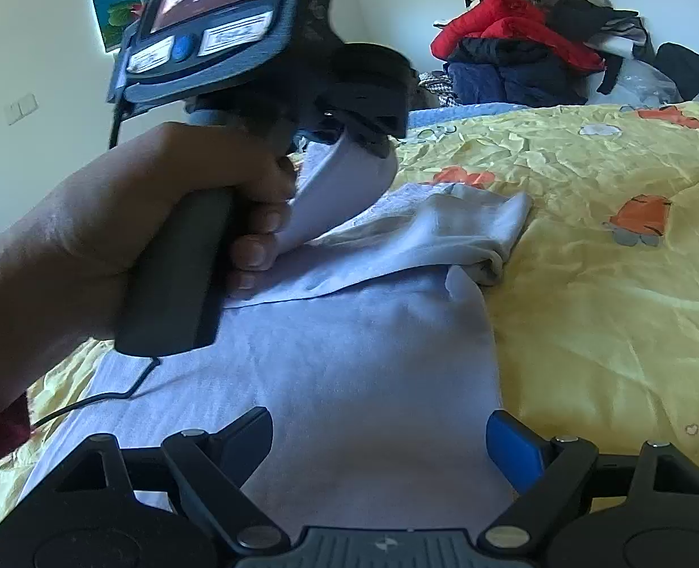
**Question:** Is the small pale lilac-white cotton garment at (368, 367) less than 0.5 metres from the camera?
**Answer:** yes

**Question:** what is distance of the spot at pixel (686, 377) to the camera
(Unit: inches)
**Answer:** about 5.4 inches

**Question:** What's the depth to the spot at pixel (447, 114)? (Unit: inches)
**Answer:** about 32.2 inches

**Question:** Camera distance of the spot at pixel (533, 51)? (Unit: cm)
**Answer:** about 128.4 centimetres

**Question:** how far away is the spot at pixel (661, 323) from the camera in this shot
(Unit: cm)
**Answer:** about 17.1 centimetres

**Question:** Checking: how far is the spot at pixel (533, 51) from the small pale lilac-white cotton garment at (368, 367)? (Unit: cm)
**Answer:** about 155.3 centimetres

